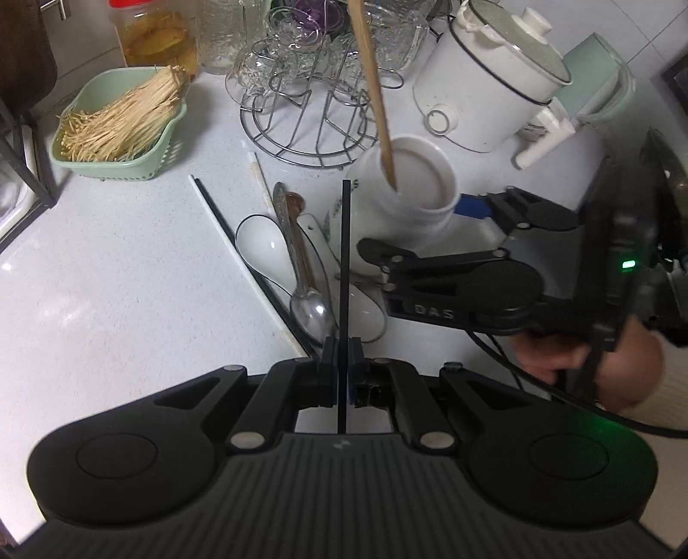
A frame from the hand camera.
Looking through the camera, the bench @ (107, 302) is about 9.2 inches away.
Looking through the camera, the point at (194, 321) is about 10.0 inches away.
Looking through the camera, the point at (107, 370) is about 8.6 inches away.
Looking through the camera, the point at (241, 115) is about 12.8 inches away.
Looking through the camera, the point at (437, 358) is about 12.1 inches away.
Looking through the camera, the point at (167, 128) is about 9.1 inches away.
